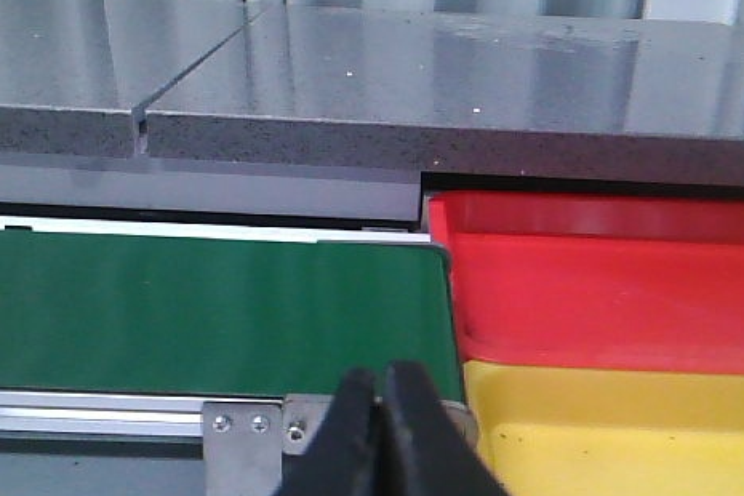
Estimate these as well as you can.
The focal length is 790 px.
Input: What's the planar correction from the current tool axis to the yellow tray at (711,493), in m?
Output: Right: 0.154 m and down: 0.187 m
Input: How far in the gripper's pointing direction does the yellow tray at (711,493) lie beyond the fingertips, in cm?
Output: ~21.0 cm
